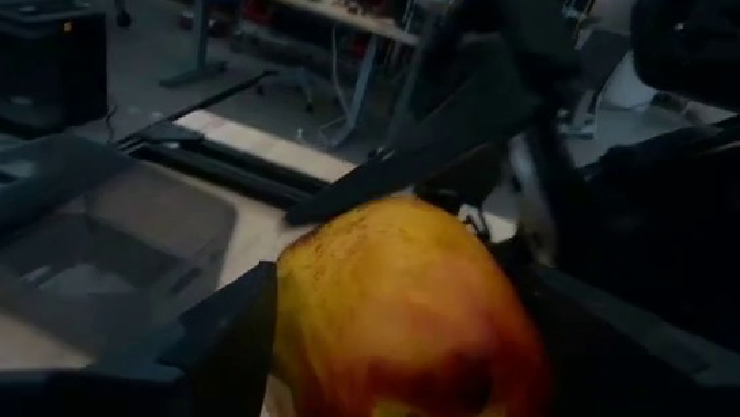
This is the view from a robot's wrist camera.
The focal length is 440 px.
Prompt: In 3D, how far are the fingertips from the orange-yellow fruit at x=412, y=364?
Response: approximately 31 millimeters

